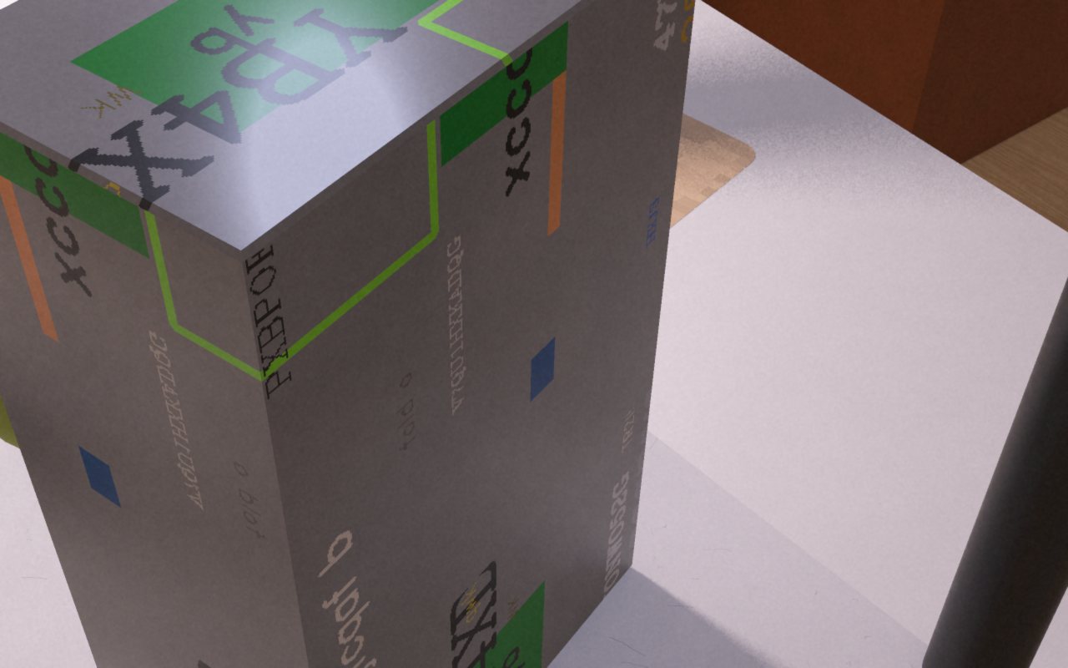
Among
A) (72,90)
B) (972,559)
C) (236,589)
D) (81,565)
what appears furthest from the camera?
(972,559)

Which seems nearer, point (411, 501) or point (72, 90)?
point (72, 90)

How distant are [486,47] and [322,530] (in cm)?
6.9

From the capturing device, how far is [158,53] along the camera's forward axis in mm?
179

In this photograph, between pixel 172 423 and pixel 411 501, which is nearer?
pixel 172 423

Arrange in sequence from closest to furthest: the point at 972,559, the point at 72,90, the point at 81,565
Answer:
the point at 72,90 < the point at 81,565 < the point at 972,559

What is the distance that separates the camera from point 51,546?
322 millimetres

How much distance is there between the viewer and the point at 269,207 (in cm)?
15.7

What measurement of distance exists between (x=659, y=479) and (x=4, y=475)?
0.519 ft

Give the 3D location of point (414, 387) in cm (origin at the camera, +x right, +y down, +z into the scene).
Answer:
(-1.7, 0.7, 19.6)

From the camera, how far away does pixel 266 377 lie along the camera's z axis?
0.541ft

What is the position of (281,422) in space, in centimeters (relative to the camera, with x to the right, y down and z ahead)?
(-3.1, 1.1, 17.2)

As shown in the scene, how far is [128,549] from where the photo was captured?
0.733 feet

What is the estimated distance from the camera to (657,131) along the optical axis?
0.751ft

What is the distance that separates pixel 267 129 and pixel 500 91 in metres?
0.032

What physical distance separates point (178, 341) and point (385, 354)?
28 mm

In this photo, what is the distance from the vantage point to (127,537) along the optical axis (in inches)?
8.68

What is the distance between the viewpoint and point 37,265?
0.601ft

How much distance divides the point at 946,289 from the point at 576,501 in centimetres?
59.5

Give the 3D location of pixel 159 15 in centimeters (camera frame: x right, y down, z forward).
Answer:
(-5.0, -4.2, 18.6)

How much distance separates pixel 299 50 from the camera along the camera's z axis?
0.181m

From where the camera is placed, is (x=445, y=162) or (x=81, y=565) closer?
(x=445, y=162)

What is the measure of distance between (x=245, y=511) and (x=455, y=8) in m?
0.073
